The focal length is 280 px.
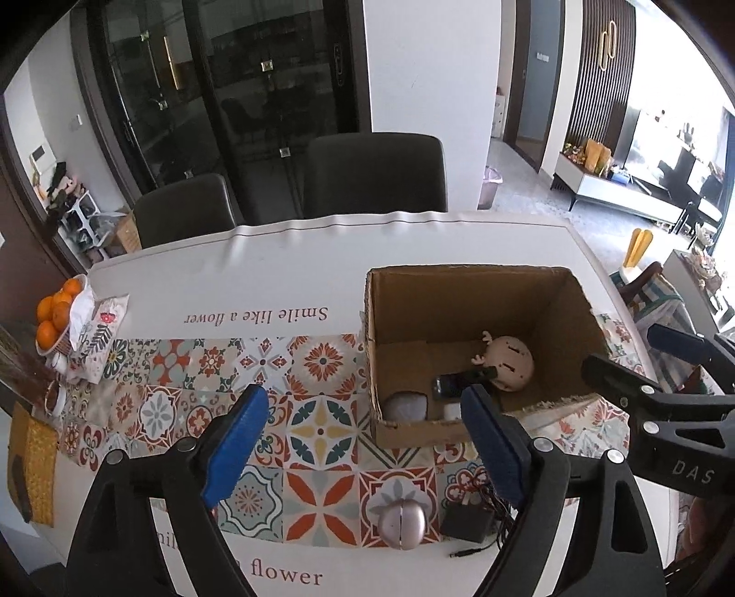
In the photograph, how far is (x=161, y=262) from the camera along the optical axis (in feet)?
1.799

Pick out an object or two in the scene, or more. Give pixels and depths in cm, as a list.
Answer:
- box (459, 275): 26.7 cm
- round case (402, 521): 23.1 cm

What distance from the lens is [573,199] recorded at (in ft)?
5.668

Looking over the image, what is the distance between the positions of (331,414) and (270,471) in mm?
108

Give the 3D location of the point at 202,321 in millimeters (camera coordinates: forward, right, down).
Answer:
(435, -283, 16)

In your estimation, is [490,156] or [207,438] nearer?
[207,438]

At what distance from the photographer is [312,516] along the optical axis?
0.851ft

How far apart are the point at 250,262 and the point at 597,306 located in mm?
675

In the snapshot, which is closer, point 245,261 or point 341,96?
point 245,261

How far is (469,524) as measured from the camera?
220 millimetres

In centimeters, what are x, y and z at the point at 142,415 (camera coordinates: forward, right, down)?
(33.0, -36.1, 16.8)

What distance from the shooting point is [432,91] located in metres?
0.939

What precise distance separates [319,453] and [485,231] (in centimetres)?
50.4

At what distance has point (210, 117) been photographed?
3.364 feet

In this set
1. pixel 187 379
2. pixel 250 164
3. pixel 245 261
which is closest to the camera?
pixel 187 379

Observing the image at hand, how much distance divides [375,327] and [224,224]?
504 millimetres

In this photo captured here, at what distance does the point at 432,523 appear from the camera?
0.809 feet

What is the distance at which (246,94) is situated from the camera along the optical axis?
0.978 metres
